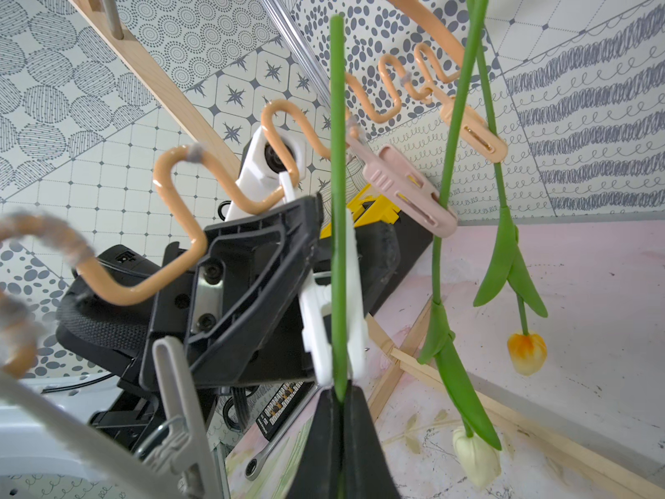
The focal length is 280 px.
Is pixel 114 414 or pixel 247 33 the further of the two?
pixel 247 33

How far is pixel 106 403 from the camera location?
0.25 metres

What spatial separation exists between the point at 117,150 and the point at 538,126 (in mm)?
757

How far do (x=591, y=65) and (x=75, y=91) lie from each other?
0.82 m

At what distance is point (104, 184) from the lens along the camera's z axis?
532 millimetres

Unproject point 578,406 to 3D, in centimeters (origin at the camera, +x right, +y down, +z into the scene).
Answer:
(26.8, 15.9, 30.2)

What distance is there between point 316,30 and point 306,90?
0.403 feet

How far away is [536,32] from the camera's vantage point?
377mm

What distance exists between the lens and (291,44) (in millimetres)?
682

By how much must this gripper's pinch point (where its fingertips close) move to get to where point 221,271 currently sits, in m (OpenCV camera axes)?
(-0.053, -0.040, 0.033)

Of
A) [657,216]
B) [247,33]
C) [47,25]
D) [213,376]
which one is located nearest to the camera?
[213,376]

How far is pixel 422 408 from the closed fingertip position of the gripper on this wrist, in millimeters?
380

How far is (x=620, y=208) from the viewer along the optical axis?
44.5 cm

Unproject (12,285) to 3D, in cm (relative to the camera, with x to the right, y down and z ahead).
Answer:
(-54.5, 5.6, 48.5)

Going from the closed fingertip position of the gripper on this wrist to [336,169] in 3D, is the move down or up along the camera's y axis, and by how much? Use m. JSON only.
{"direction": "up", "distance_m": 0.071}

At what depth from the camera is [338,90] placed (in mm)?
79

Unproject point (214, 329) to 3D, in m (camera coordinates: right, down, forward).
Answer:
(-0.044, 0.028, 0.105)

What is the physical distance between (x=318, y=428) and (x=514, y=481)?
1.131 ft

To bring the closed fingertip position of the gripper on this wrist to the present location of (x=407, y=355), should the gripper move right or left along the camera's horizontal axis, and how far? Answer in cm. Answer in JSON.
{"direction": "right", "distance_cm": 11.5}

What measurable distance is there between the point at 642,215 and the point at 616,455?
35.1 centimetres

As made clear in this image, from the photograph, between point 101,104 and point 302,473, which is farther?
point 101,104

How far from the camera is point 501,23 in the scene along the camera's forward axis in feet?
1.31

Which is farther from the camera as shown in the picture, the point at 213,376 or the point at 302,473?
the point at 213,376

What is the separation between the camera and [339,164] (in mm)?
83

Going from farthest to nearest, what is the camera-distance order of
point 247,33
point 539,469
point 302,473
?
point 247,33, point 539,469, point 302,473

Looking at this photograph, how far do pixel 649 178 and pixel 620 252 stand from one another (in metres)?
0.11

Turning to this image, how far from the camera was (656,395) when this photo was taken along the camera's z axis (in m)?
0.27
